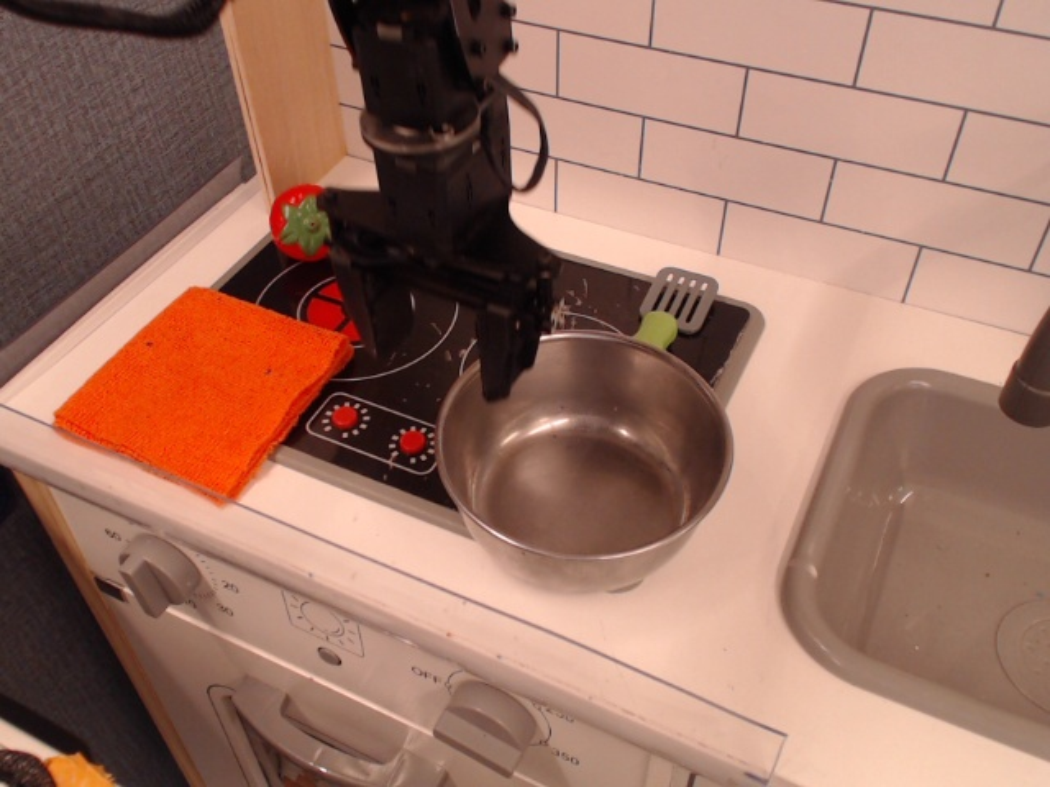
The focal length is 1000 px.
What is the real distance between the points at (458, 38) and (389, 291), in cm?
12.8
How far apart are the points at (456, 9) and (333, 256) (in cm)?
12.0
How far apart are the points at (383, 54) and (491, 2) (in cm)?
3.7
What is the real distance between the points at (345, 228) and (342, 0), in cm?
9.6
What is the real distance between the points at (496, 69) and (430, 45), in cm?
3.3
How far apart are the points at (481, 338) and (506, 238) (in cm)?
3.7
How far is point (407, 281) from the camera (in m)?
0.378
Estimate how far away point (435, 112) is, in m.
0.311
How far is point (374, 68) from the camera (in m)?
0.308
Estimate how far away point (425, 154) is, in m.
0.316
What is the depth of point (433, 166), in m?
0.324
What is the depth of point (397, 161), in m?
0.331
